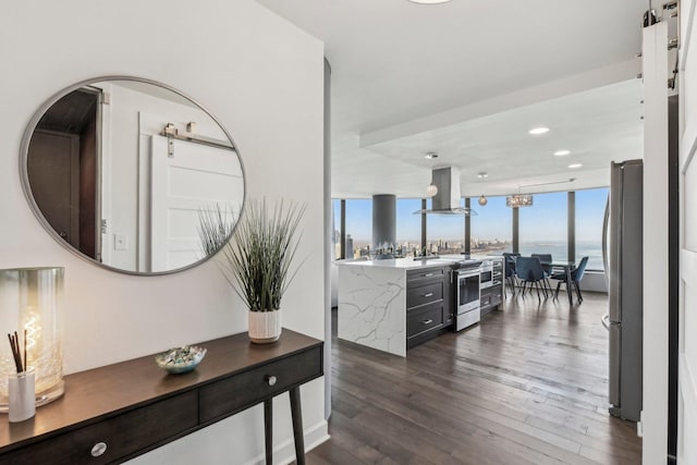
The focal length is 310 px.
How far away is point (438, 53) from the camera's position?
2.16m

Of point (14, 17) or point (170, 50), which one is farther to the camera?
point (170, 50)

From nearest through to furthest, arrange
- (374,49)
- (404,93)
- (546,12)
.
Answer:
(546,12) < (374,49) < (404,93)

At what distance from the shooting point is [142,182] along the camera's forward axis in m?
1.33

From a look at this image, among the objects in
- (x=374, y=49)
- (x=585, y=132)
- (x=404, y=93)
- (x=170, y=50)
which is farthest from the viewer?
(x=585, y=132)

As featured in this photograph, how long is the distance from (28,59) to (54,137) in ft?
0.84

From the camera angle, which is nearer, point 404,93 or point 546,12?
point 546,12

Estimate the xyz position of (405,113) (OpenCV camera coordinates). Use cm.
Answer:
(58, -121, 321)

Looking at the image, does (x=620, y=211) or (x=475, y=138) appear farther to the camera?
(x=475, y=138)

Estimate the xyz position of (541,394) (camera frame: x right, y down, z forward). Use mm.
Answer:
(1568, 1316, 2545)

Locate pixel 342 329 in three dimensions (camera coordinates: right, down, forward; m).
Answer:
(-0.07, 1.20, 3.90)

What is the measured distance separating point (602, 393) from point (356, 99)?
128 inches

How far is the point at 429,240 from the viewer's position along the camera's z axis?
9547 millimetres

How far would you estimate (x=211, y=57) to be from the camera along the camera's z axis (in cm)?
154

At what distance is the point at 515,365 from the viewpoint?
10.3 ft

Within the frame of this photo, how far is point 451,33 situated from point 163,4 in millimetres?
1573

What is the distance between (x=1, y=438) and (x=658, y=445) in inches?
91.7

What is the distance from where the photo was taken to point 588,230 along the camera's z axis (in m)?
7.52

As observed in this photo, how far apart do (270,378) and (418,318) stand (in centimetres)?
265

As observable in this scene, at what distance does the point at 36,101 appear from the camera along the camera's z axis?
1.07m

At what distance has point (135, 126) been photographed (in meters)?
1.31

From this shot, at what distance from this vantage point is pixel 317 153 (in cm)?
206

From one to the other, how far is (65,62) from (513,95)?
300 centimetres
